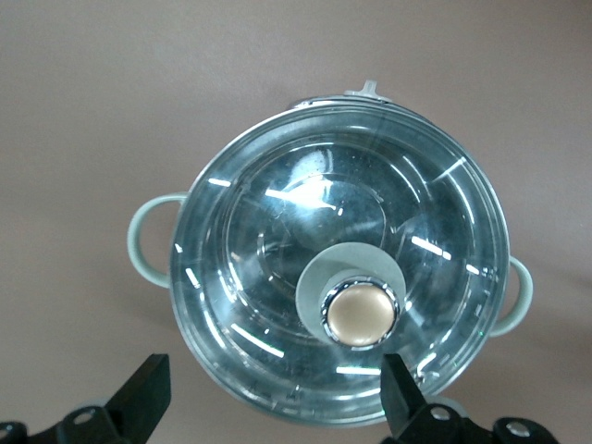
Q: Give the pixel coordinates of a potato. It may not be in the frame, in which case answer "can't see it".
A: can't see it
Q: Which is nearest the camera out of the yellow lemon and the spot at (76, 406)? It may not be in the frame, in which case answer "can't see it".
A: can't see it
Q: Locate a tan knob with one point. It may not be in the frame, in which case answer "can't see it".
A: (361, 315)
